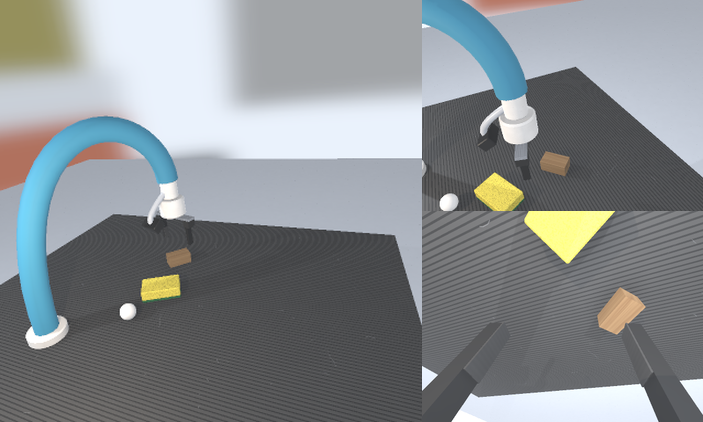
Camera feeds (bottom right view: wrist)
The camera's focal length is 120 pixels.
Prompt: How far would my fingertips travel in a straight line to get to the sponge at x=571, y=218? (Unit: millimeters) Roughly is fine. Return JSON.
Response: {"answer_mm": 118}

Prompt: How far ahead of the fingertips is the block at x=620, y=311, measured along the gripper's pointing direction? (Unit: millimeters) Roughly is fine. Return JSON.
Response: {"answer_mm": 91}

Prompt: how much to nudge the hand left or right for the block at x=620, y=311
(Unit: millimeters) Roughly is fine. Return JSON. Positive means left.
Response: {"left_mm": -76}

